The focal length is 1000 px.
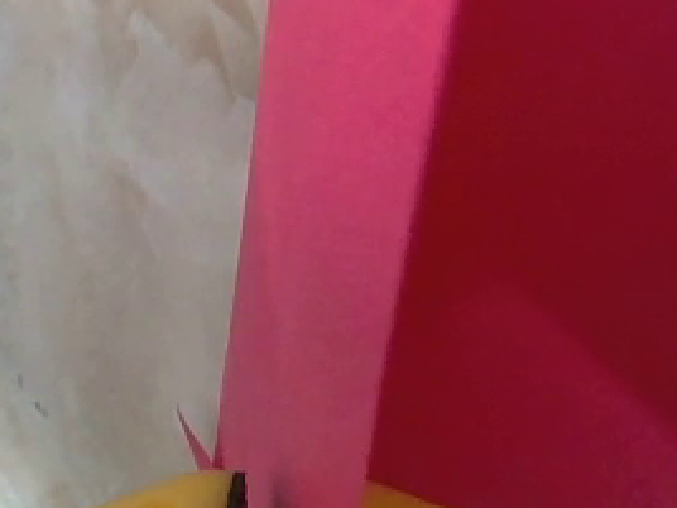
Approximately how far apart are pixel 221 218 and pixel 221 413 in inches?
1.25

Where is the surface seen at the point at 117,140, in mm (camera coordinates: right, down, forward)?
(-40, -21, 176)

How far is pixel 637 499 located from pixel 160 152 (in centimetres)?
9.5

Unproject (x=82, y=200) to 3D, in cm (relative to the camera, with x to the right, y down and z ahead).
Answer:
(-5.0, -1.0, 19.1)

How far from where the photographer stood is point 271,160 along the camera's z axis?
11.8cm

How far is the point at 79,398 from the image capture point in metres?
0.211

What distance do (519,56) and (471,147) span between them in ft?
0.035

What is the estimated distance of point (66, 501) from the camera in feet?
0.743

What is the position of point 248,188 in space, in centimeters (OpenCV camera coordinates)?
(-1.4, -1.0, 15.0)

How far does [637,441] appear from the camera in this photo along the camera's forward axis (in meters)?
0.105

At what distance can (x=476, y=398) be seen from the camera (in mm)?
112

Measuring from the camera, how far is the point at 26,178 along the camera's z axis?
20.7 cm

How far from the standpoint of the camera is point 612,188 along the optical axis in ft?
0.318

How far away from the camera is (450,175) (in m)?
0.104

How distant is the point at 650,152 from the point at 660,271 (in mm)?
12

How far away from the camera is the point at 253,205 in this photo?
0.455 feet

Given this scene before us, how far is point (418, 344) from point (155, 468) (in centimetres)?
9.7
